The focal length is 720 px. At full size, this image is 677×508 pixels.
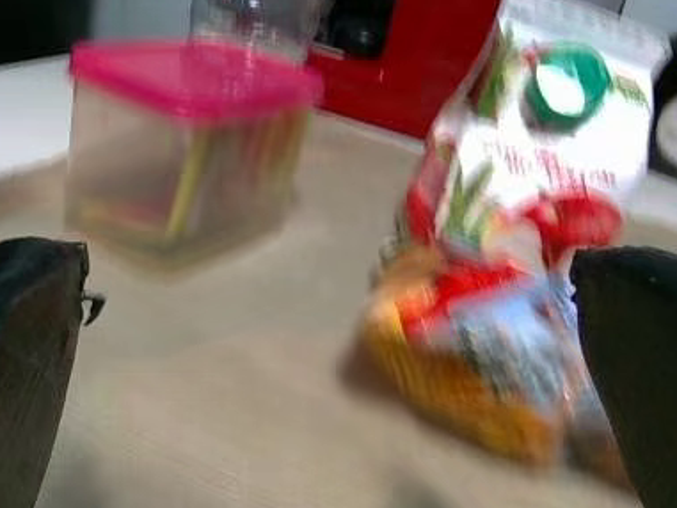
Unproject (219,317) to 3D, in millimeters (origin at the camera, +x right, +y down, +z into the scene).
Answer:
(-39, 20, 233)

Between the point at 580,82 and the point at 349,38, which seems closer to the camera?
the point at 580,82

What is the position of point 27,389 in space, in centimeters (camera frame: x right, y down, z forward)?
(-3.4, 1.5, 7.7)

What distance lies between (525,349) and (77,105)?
162mm

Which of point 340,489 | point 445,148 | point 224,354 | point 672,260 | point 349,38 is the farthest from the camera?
point 349,38

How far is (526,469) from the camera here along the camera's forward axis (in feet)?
0.666

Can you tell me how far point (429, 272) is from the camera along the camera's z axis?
20.2cm

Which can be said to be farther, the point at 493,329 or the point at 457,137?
the point at 457,137

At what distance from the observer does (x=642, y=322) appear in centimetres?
8.8

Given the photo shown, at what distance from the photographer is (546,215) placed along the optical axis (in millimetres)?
275

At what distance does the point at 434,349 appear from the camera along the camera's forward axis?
18.9 cm

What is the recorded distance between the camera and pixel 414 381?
0.202 meters

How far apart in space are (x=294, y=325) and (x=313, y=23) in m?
0.166

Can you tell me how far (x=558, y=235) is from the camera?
0.275 metres

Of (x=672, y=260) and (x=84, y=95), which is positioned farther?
(x=84, y=95)

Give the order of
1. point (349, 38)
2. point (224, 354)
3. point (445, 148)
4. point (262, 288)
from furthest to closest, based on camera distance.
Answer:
point (349, 38) > point (445, 148) > point (262, 288) > point (224, 354)

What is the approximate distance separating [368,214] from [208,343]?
0.459 feet

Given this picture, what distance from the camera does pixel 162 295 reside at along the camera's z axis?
0.236 meters

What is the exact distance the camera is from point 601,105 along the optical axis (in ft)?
0.888

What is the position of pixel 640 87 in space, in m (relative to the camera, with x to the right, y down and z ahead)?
(0.114, -0.063, 0.277)

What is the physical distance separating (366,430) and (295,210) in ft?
0.468

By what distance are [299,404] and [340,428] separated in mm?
13

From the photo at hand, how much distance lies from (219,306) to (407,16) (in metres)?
0.295
